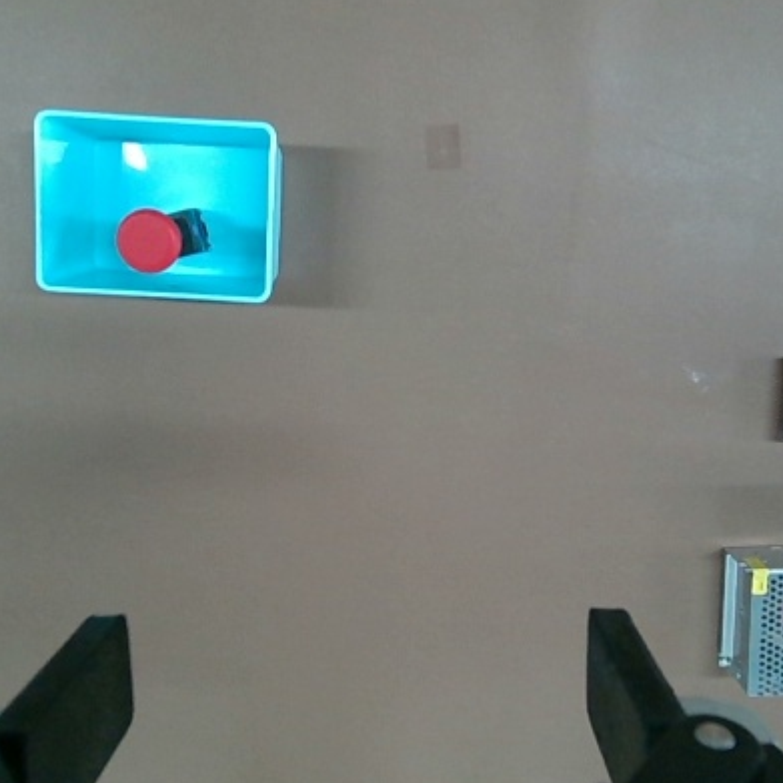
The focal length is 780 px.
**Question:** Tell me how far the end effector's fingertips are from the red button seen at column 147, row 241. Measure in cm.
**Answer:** My estimate: 35.8 cm.

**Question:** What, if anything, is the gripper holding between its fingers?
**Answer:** The gripper is not holding anything between its fingers.

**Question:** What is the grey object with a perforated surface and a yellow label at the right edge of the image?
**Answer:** A metal casing with ventilation holes, resembling a power supply unit.

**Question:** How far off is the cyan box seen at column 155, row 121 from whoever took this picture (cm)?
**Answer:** Estimated at 46.4 cm.

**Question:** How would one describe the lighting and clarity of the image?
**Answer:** The scene is evenly lit with soft shadows, and the image is reasonably clear though slightly soft and grainy.

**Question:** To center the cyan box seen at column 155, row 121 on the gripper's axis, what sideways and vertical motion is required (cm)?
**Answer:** That's 14.5 cm to the left and 16.5 cm up.

